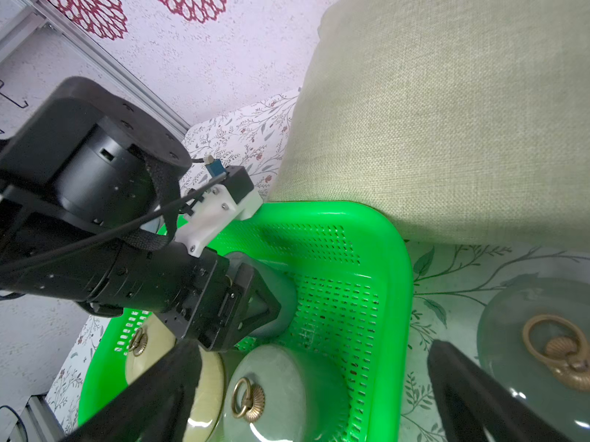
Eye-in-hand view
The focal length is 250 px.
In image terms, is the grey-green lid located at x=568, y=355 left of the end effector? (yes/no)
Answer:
no
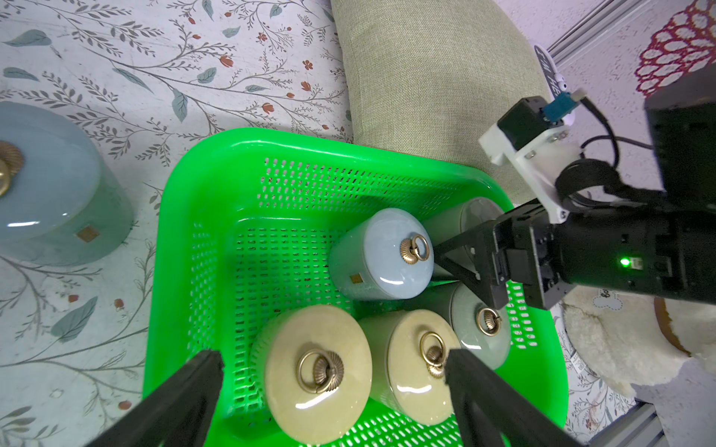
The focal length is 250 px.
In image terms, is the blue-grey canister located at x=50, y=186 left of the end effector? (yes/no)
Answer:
yes
